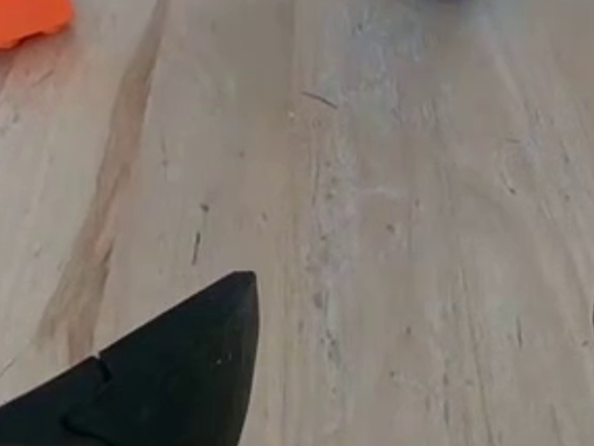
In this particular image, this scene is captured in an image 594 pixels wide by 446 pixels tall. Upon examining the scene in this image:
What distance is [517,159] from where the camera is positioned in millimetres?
201

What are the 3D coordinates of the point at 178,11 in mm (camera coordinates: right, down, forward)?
(-43, -78, 251)

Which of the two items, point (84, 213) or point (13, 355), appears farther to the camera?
point (84, 213)

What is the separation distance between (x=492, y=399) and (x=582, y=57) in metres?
0.135

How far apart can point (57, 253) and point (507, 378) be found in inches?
4.74

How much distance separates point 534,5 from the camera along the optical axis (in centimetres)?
24.9

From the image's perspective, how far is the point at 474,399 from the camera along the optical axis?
6.17 inches

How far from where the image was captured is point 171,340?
8.1cm

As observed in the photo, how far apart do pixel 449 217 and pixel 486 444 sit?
0.064 m

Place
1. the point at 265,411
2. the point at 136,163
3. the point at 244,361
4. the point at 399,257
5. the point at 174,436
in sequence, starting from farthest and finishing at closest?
the point at 136,163 > the point at 399,257 > the point at 265,411 > the point at 244,361 > the point at 174,436

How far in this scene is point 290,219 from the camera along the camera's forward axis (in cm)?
19.1

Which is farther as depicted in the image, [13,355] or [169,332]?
[13,355]

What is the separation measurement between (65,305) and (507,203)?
0.400 ft

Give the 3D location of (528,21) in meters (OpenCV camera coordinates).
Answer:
(0.087, -0.075, 0.242)

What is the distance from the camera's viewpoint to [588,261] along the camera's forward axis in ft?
0.583

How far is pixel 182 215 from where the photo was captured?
193 mm

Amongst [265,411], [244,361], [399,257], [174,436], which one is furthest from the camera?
[399,257]

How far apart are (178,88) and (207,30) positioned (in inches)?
1.25

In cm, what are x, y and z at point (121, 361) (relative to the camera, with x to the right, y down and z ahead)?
(-1.9, 1.5, 7.6)

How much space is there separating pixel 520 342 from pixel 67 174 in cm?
13.5

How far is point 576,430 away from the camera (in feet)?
0.496

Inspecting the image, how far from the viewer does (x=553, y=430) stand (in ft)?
0.497

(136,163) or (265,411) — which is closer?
(265,411)
